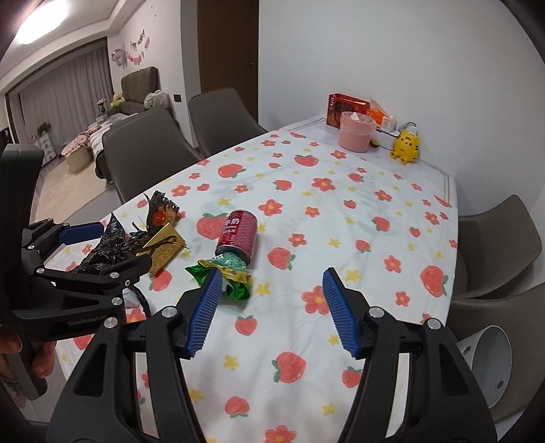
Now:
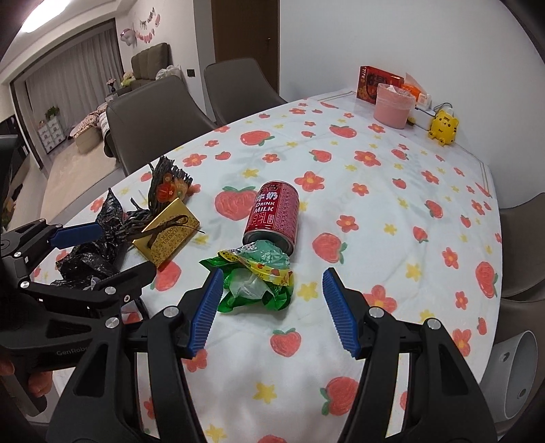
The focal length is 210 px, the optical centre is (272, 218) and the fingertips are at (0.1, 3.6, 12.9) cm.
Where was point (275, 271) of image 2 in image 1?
[234, 272]
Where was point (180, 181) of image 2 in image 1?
[170, 209]
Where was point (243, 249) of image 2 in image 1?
[214, 259]
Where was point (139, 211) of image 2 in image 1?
[139, 232]
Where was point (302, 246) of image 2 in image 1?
[260, 257]
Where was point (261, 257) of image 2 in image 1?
[225, 263]
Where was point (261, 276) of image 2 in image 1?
[225, 275]
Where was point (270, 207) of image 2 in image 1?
[233, 229]
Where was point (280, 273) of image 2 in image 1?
[237, 273]
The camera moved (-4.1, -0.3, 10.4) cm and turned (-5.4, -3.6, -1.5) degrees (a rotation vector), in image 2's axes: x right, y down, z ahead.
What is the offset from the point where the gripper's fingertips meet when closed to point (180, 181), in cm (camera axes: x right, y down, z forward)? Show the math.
Match in image 1: (170, 209)
Lens distortion: small
With the camera's turn undone = (170, 209) rotated by (5.4, 3.6, 1.5) degrees = (186, 187)
Parallax in x = 186 - 180 = 6 px, too small to triangulate
Depth ≈ 31.7 cm
Right of the camera ≈ -15.0 cm
Down from the camera ≈ -6.2 cm
From the fingertips = (right, down, depth) - fingertips = (-15.0, -6.2, 31.7) - (0.1, 3.6, 12.9) = (-15.1, -9.8, 18.8) cm
Between the fingers? no
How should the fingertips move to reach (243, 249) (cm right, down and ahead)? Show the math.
Match in image 1: (214, 259)
Lens distortion: too large to triangulate
Depth ≈ 22.6 cm
Right of the camera = (x - centre x) × depth / focal length = (243 - 272) × 22.6 / 210 = -3.1 cm
Down from the camera = (y - centre y) × depth / focal length = (249 - 218) × 22.6 / 210 = 3.3 cm
From the fingertips = (right, down, depth) - fingertips = (-3.1, 3.3, 22.6) - (0.1, 3.6, 12.9) = (-3.2, -0.3, 9.7) cm
Between the fingers? no
